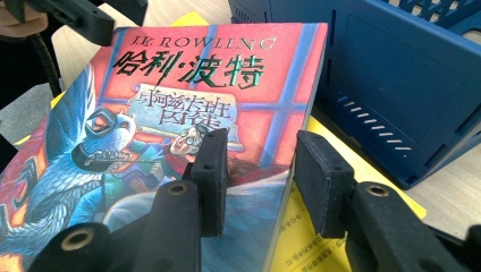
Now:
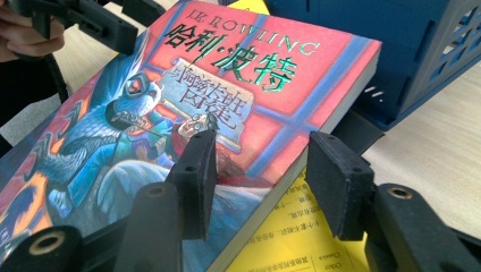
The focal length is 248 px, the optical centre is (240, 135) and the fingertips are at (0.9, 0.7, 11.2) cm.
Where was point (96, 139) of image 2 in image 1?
[74, 190]
